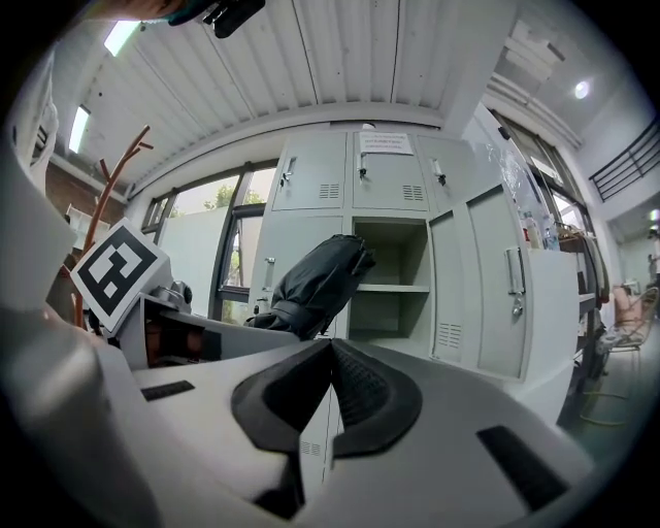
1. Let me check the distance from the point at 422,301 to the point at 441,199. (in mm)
Roughly 370mm.
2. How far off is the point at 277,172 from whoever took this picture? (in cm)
Its depth is about 57.8cm.
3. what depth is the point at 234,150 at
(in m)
I'd estimate 1.414m.
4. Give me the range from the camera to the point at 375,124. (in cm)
Looks like 116.0cm.
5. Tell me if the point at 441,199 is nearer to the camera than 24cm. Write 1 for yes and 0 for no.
0
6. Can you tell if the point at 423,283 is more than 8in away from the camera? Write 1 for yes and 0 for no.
1
